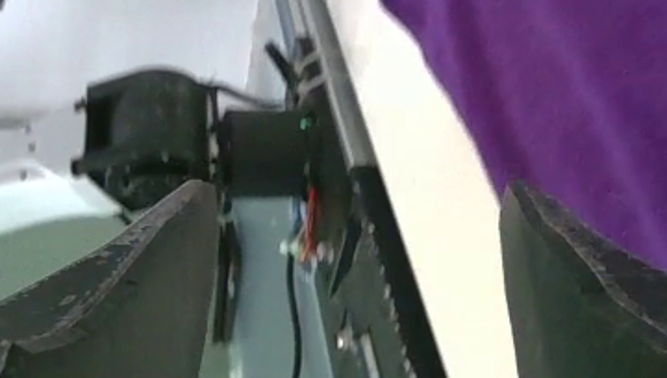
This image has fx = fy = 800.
(1) Which is nearer to the camera, would you say: pixel (225, 123) or pixel (471, 23)?
Solution: Pixel (471, 23), I think.
(2) Looking at this photo, is pixel (30, 330) or pixel (223, 34) farther from where the picture was taken?
Solution: That's pixel (223, 34).
(3) Please report the distance between the lens and pixel (514, 10). (in cm)
Solution: It's about 26.4 centimetres away.
(4) Compare the depth of pixel (2, 163) and pixel (666, 265). Which is farther?
Solution: Pixel (2, 163), it's more distant.
(5) Report the point-to-point distance between pixel (223, 34) and pixel (225, 123). (in cm)
Solution: About 33.1 centimetres apart.
